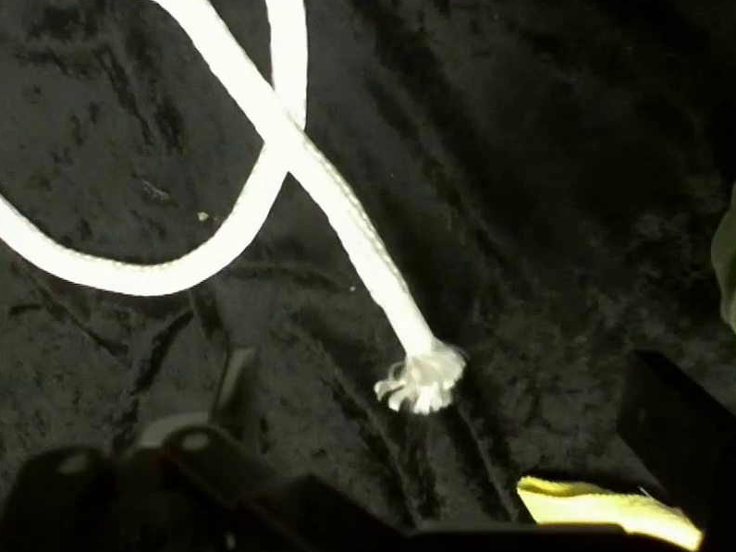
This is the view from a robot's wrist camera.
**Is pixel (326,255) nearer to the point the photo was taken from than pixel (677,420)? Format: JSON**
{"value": false}

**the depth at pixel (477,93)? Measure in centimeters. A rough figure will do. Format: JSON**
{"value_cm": 26}

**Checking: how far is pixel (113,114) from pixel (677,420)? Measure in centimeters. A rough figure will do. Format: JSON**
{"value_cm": 24}

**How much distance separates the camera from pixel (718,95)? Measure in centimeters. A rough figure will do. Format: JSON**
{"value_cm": 25}

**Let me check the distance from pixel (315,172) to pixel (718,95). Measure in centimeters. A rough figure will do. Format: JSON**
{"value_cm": 14}

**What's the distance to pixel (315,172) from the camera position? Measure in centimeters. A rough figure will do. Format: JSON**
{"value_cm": 26}

